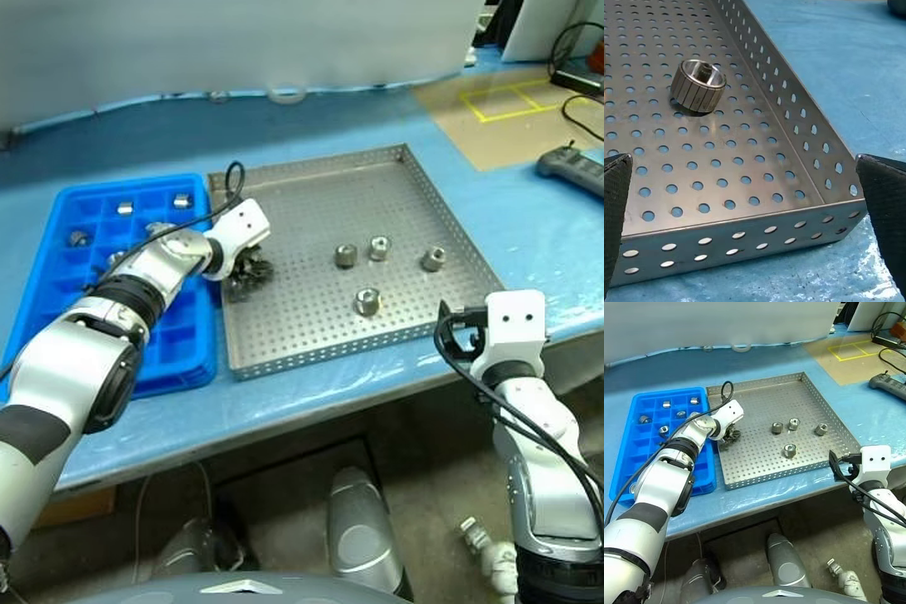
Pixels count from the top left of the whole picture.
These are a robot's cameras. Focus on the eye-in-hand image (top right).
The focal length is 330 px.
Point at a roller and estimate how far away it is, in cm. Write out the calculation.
Position in the image: (698, 85)
Opposite edges: (674, 74), (720, 98)
Size in the image = √((720 − 674)² + (98 − 74)²) = 52 px
Actual size ≈ 3.5 cm
Distance = focal length × actual size / size in the image = 330 × 3.5 / 52 = 22.2 cm
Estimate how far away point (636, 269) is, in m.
0.135
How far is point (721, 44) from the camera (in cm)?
30.4
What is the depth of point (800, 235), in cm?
15.4
